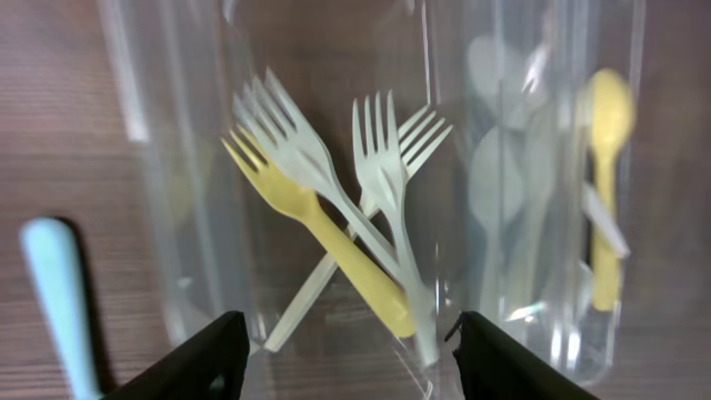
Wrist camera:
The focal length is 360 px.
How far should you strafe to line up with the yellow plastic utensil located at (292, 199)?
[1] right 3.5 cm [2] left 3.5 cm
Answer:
2
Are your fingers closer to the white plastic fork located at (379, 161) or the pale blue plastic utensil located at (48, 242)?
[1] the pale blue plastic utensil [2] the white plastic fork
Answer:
2
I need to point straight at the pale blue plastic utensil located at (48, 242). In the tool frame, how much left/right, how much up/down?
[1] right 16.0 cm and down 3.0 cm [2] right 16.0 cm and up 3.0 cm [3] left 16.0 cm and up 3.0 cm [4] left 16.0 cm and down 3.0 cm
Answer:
4
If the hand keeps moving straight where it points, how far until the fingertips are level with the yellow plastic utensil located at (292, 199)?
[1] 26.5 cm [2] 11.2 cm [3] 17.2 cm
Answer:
2
